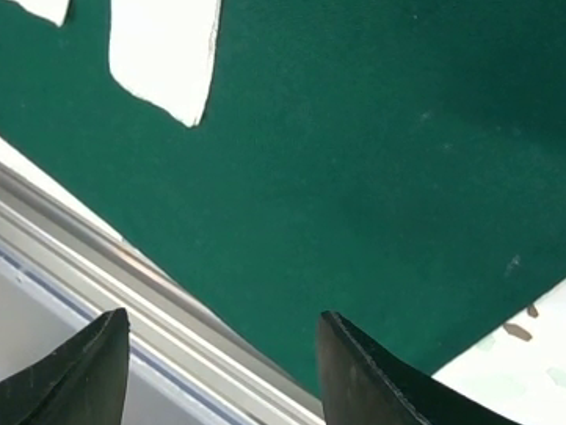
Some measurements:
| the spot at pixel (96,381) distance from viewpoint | 10.6cm |
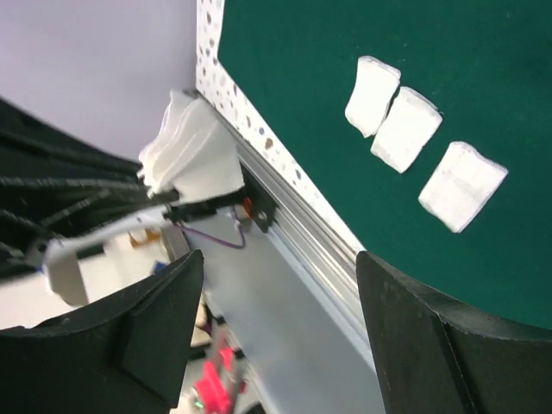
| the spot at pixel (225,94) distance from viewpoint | 59.5cm |
